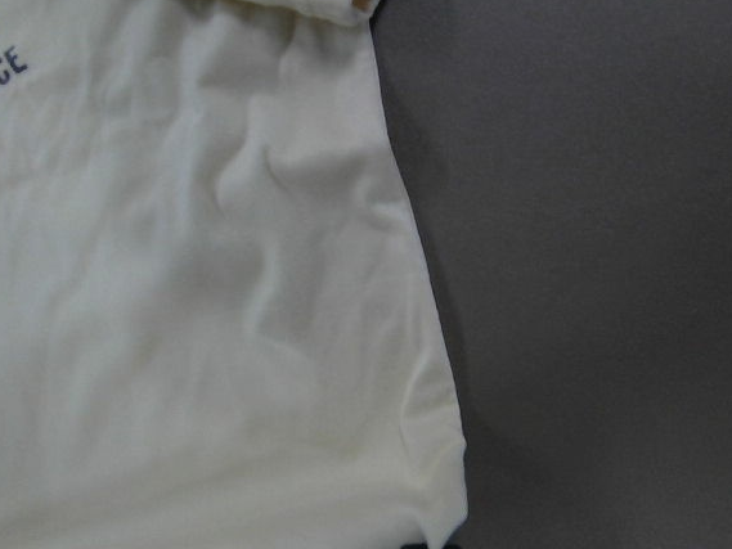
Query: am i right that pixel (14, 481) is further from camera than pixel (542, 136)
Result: Yes.
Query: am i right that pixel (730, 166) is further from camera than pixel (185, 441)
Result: No.
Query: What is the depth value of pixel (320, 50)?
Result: Roughly 7.3 inches.
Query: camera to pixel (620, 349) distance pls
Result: Roughly 7.0 inches.
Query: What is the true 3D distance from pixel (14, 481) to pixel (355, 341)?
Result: Roughly 5.3 inches.
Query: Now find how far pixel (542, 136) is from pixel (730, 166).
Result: Roughly 2.1 inches.
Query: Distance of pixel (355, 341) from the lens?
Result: Roughly 7.5 inches.
